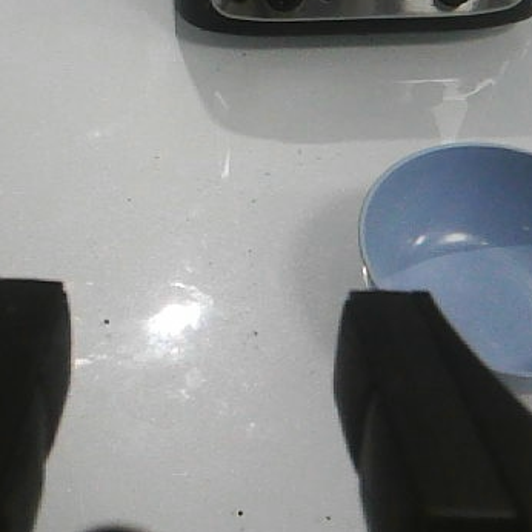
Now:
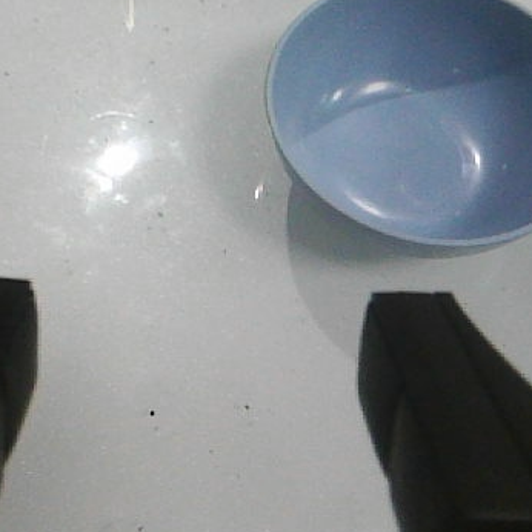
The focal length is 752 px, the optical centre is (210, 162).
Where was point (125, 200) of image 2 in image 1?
[224, 317]
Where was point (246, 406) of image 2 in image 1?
[328, 517]
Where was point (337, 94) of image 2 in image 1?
[420, 240]
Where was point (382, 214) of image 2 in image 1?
hidden
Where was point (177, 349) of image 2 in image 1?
[265, 456]
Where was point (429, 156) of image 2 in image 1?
[502, 303]
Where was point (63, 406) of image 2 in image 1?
[160, 497]
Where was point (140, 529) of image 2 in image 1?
out of view
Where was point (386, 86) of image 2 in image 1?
[464, 238]
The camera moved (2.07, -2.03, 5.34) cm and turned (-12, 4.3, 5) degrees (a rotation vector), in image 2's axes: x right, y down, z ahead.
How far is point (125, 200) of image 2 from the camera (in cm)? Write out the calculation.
Match in image 1: (224, 317)
Lens distortion: small
Without the rotation = (224, 317) rotated by (12, -4.3, -5) degrees = (174, 158)
Disparity in x = 174 - 125 = 49 px
Pixels from centre = 174 - 210 = -36 px
Depth = (focal length * move right - pixels from centre * move ahead) / disparity = (752 * 2.07 - (-36) * 5.34) / 49 = (1556.64 - (-192.24)) / 49 = 1748.88 / 49 = 35.7 cm
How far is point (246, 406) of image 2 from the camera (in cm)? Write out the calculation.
Match in image 1: (328, 517)
Lens distortion: small
Without the rotation = (328, 517) rotated by (12, -4.3, -5) degrees = (286, 329)
Disparity in y = 329 - 406 = -77 px
Pixels from centre = 329 - 162 = 167 px
Depth = (focal length * move down - pixels from centre * move ahead) / disparity = (752 * (-2.03) - 167 * 5.34) / (-77) = (-1526.56 - 891.78) / (-77) = -2418.34 / (-77) = 31.4 cm
